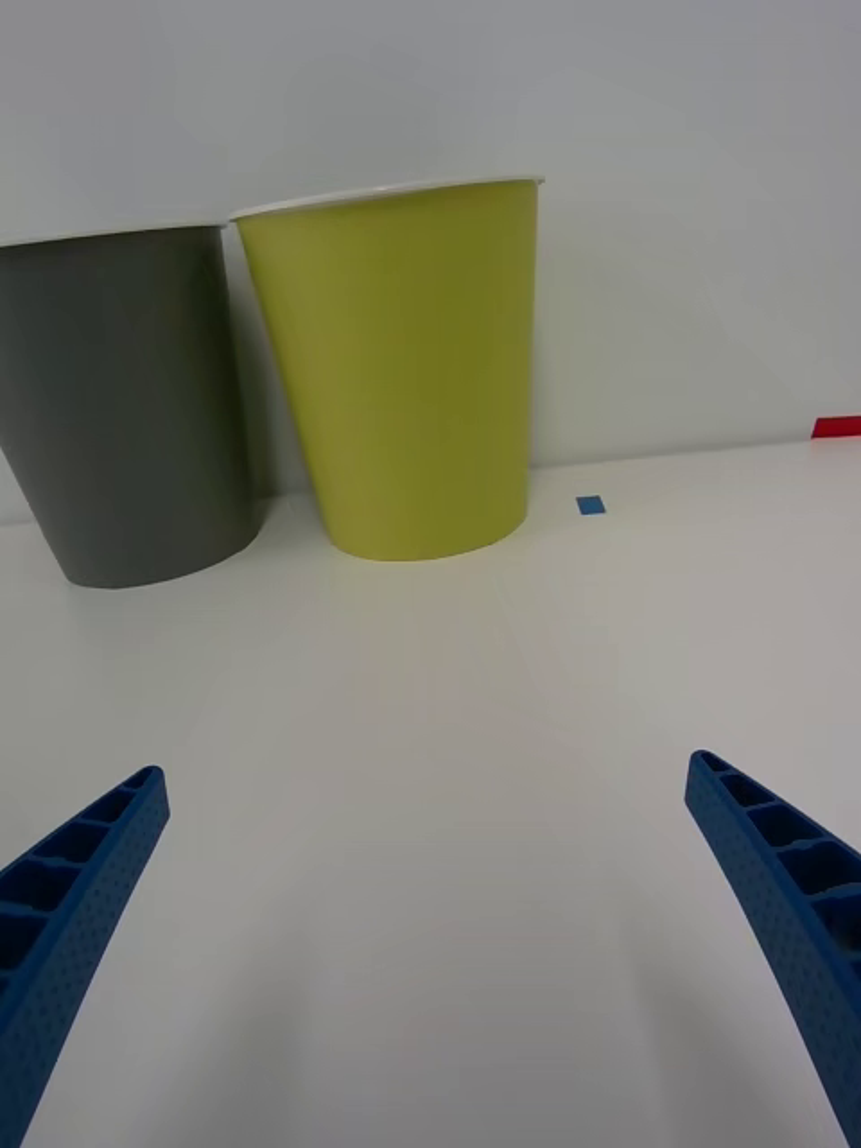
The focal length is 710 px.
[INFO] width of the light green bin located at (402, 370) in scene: 168 mm
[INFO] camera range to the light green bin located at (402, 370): 425 mm
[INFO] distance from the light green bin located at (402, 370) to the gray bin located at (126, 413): 182 mm
